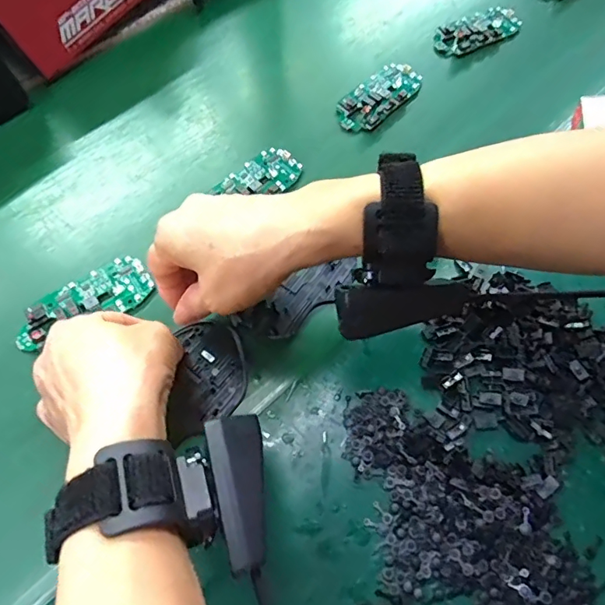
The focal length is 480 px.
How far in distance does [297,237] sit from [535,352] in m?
0.195

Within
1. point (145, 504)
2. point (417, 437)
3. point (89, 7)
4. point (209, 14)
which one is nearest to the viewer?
point (145, 504)

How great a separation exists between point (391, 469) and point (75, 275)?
26.8 centimetres

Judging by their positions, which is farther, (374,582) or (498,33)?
(498,33)

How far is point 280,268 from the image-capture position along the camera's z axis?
24.6cm

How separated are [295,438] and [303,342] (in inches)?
2.62

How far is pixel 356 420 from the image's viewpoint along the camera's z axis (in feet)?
1.020

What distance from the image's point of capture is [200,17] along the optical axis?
1.685ft

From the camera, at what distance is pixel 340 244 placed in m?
0.236

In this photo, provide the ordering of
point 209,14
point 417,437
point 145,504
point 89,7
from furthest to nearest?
point 209,14 → point 89,7 → point 417,437 → point 145,504

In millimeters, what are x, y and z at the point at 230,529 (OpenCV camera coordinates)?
(-32, 102, 225)

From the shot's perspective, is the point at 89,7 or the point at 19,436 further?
the point at 89,7

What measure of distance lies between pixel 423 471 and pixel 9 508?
0.255 metres

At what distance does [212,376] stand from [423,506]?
0.158 m

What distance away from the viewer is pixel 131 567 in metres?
0.182

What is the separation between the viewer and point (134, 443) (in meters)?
0.211

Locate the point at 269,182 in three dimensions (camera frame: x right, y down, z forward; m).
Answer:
(-0.027, -0.102, 0.401)

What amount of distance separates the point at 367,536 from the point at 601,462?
155 mm

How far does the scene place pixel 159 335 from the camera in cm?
26.9

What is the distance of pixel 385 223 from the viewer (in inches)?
8.84

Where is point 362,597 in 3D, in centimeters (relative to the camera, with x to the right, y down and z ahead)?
(3.4, 16.4, 27.8)

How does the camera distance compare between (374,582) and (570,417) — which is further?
(570,417)

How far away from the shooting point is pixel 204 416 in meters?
0.324
